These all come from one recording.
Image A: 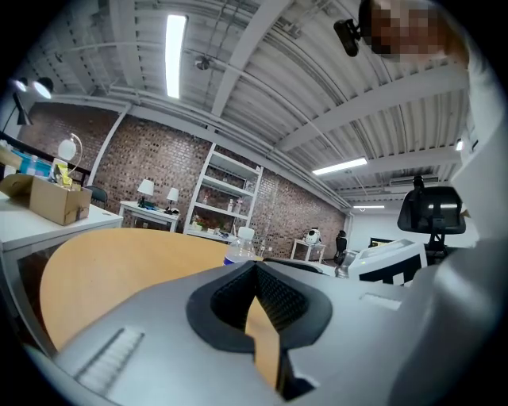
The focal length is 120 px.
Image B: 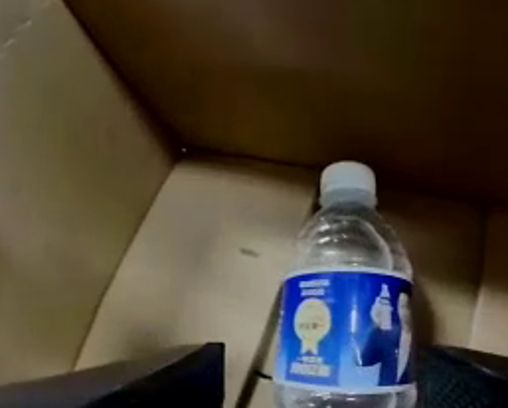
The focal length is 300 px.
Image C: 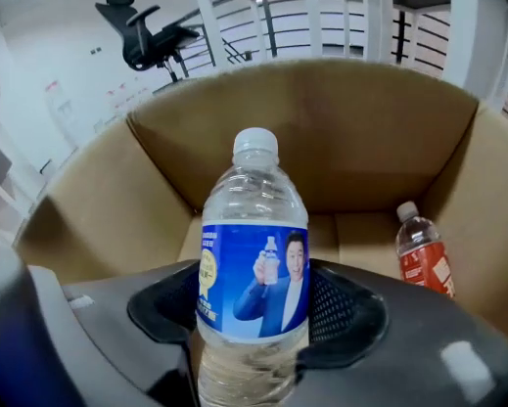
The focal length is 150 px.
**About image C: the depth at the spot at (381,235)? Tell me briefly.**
Depth: 0.18 metres.

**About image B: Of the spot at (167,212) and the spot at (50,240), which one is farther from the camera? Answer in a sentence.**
I think the spot at (167,212).

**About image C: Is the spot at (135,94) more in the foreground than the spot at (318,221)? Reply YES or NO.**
NO

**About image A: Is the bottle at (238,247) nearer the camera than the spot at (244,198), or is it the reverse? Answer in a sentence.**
That's the bottle at (238,247).

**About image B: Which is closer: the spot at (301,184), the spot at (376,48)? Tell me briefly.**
Closer: the spot at (376,48)

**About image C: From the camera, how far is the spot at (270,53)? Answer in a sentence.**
It's roughly 1.17 metres from the lens.

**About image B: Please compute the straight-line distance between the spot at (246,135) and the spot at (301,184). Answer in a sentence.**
I'd say 0.05 metres.

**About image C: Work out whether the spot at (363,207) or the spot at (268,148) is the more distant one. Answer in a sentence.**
I think the spot at (363,207).

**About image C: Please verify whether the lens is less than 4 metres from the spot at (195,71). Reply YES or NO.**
YES

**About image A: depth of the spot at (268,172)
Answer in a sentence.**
The spot at (268,172) sits about 2.98 metres away.

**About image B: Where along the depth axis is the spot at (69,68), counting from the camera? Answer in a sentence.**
The depth is 0.19 metres.

